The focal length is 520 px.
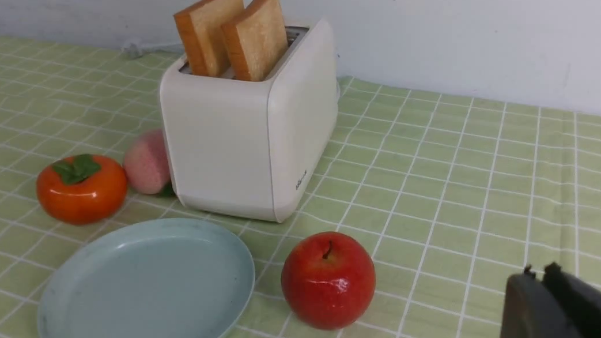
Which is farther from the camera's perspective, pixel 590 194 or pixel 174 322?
pixel 590 194

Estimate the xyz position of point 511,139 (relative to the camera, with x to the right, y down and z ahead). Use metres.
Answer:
(0.281, -0.039, 0.682)

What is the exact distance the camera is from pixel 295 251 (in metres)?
0.436

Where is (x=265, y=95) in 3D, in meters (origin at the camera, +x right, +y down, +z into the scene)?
(-0.030, -0.065, 0.467)

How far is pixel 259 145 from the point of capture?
1.598ft

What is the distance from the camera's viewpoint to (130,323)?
0.466m

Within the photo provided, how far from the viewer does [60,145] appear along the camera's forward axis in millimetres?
726

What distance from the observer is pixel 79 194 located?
0.553 meters

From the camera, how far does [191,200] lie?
555mm

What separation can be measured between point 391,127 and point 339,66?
7.09 inches

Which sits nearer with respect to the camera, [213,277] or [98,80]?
[213,277]

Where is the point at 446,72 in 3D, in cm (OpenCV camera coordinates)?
(22.1, -14.5, 78.5)

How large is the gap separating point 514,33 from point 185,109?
475mm

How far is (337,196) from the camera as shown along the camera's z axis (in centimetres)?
60.4

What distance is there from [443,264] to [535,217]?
131 millimetres

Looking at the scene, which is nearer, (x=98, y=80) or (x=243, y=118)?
(x=243, y=118)

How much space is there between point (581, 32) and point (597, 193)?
231 millimetres

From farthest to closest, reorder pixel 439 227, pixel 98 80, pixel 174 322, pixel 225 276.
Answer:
pixel 98 80 > pixel 439 227 > pixel 225 276 > pixel 174 322

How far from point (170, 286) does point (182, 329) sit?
0.054m

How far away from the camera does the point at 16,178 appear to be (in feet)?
2.189

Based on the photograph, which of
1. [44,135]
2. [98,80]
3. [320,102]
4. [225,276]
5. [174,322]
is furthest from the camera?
[98,80]

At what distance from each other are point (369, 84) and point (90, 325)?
1.794 ft

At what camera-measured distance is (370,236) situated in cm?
54.6
